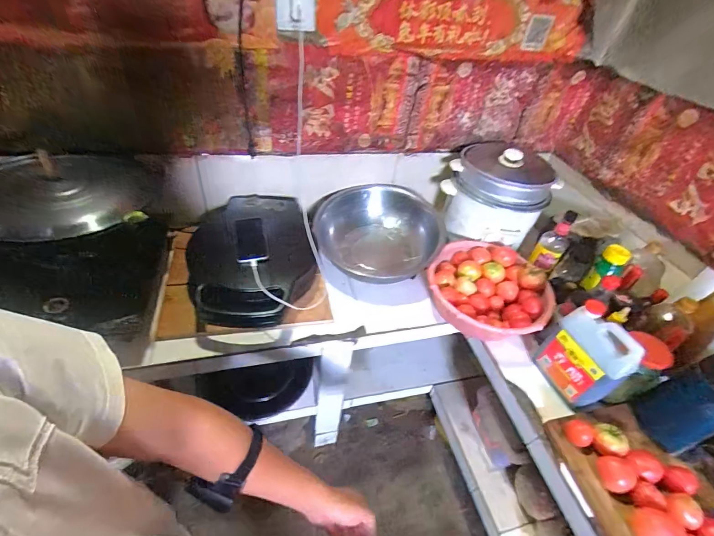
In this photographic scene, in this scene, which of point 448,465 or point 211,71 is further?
point 448,465

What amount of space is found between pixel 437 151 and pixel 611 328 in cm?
69.2

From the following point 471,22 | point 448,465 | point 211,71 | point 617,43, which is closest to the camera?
point 211,71

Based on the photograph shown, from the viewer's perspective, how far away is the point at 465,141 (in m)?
1.159

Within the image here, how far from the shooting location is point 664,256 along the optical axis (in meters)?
0.920

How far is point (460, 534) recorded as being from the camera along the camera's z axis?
1.238m

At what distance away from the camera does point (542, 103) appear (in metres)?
1.127

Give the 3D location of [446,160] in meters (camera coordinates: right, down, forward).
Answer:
(0.292, -0.349, 1.166)

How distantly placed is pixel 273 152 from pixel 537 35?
800 millimetres

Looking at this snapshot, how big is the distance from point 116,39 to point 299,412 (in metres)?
1.048

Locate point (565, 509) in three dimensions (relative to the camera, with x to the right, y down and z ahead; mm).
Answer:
(437, 507, 751)

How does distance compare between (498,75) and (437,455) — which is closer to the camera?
(498,75)

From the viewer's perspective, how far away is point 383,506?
50.17 inches

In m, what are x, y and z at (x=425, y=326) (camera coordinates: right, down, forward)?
(0.184, 0.157, 0.964)

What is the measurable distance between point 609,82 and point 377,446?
1.484m

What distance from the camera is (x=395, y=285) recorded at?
1.049 m

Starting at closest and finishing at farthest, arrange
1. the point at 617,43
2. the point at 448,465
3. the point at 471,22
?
the point at 471,22 → the point at 617,43 → the point at 448,465

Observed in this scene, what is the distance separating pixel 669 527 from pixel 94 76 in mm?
1419

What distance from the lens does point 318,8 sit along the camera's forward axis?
31.83 inches

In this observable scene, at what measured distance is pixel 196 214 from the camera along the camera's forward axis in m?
1.049

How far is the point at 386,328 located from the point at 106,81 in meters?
0.857

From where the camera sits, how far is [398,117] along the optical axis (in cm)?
104.6

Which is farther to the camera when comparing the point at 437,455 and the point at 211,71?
the point at 437,455
